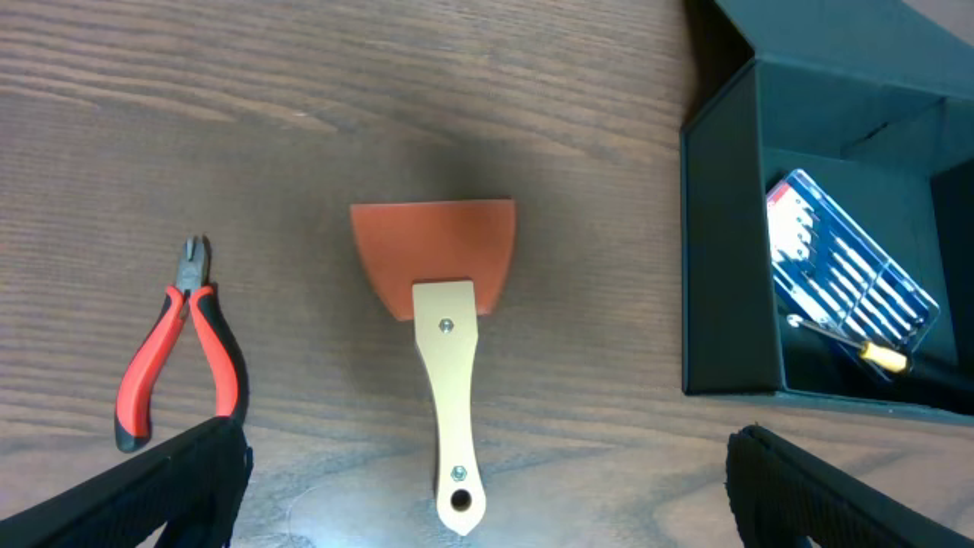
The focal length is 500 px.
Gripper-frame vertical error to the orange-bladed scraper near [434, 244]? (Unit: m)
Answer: The up/down offset of the orange-bladed scraper near [434, 244] from the tool axis, in gripper coordinates, is 0.037 meters down.
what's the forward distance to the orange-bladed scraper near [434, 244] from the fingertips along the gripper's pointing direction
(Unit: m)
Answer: Approx. 0.192 meters.
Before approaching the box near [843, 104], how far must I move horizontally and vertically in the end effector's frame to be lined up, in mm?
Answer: In the gripper's frame, pointing the fingers straight at the box near [843, 104] calls for a shift of 212 millimeters to the right and 35 millimeters up.
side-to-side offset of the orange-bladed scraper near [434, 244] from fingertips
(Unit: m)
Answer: 0.032 meters to the left.
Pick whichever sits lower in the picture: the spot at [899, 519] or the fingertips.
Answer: In the picture, the spot at [899, 519] appears lower than the fingertips.
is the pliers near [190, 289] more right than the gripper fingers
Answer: no
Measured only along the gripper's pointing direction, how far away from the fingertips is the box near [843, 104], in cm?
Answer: About 23.9 centimeters along the axis.
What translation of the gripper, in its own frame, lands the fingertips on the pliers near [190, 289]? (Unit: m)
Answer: The fingertips will meet the pliers near [190, 289] after a gripper-frame move of 0.156 meters to the left, 0.048 meters down and 0.156 meters forward.
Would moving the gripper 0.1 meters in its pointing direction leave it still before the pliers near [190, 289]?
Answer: yes
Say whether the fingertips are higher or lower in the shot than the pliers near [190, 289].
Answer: The fingertips are lower in the shot.
